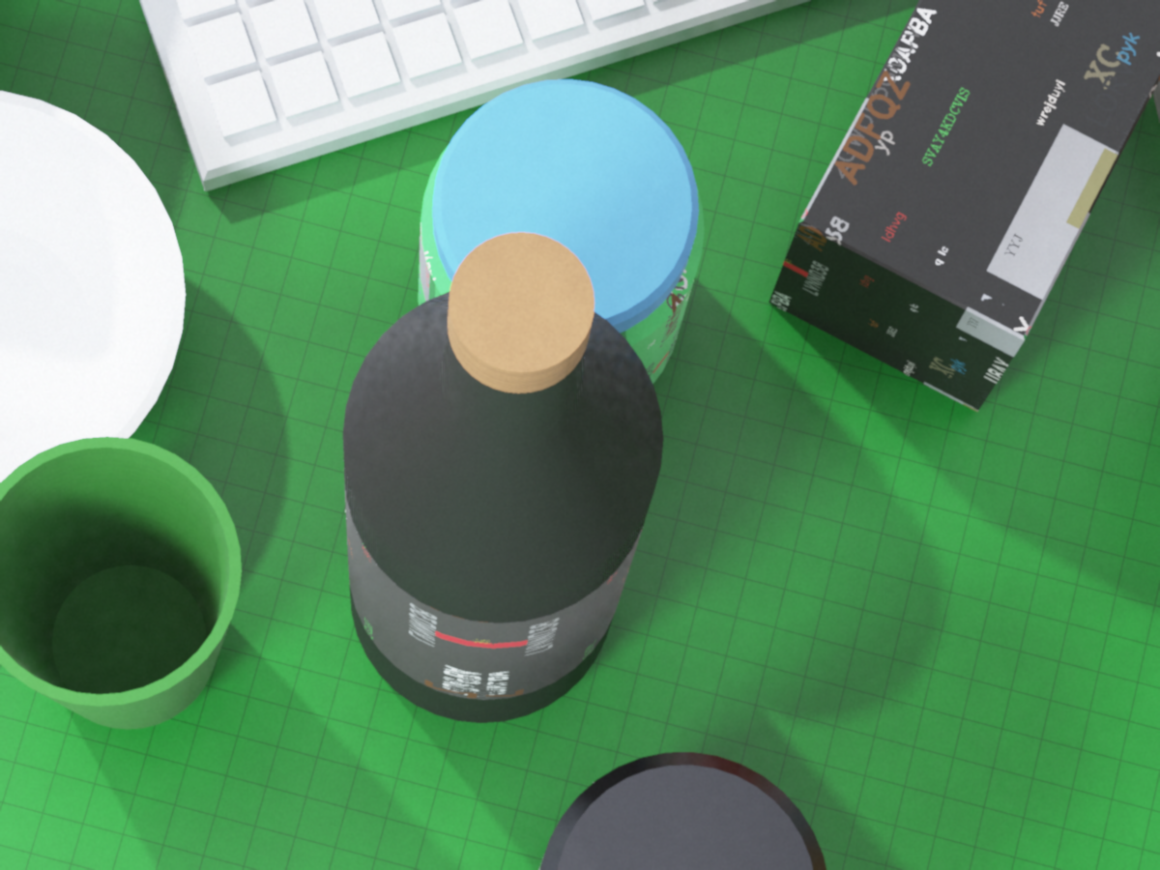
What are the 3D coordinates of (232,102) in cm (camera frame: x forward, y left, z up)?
(103.8, 10.1, 9.7)

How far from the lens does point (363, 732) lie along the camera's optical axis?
1.013 meters

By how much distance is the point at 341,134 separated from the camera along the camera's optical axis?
1042 mm

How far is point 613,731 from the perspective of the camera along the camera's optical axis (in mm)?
1016

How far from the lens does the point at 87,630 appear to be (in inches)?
39.81

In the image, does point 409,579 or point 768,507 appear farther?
point 768,507

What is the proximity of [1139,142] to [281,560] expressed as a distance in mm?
285

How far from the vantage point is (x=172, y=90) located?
1.043 metres

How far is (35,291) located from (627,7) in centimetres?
19.3

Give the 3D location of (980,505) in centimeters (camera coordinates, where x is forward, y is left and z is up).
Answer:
(103.8, -11.7, -2.0)

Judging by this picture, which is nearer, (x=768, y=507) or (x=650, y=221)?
(x=650, y=221)

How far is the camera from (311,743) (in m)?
1.011

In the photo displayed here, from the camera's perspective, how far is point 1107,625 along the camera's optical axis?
40.62 inches

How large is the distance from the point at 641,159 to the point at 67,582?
0.673ft

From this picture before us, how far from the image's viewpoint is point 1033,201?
3.206 ft

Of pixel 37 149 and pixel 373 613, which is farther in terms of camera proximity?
pixel 37 149

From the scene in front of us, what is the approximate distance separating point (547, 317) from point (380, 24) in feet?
1.102
